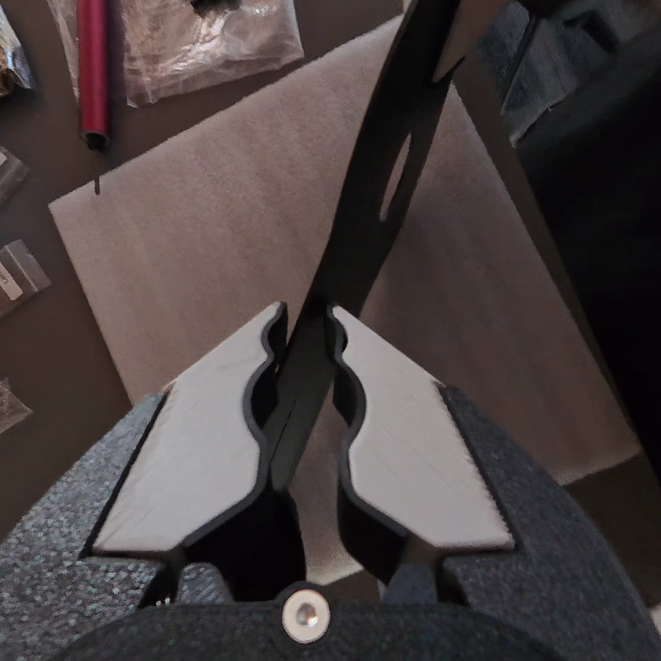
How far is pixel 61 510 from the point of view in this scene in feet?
0.213

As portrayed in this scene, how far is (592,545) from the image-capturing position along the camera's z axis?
64 mm

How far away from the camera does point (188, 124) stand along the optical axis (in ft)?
0.953

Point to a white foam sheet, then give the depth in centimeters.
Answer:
(203,237), 28.1 centimeters

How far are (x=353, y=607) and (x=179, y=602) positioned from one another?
25mm

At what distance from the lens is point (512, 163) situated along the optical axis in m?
0.272

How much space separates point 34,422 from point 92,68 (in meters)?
0.246

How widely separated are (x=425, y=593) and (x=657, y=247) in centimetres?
25.3

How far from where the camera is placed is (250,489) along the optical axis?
7.0 centimetres

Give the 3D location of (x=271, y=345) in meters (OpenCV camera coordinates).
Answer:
(-0.017, 0.005, 0.116)

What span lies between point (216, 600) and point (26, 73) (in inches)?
15.08

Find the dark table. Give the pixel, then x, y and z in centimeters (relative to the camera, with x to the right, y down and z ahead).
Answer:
(42,151), at (-21.0, -12.8, 29.6)

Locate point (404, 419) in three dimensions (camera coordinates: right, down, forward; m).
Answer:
(0.015, 0.019, 0.087)

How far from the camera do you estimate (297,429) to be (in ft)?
0.642

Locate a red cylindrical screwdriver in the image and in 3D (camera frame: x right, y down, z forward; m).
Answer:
(91,17), at (-0.164, -0.211, 0.283)

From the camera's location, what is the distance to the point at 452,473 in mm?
75

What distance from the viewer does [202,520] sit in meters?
0.064
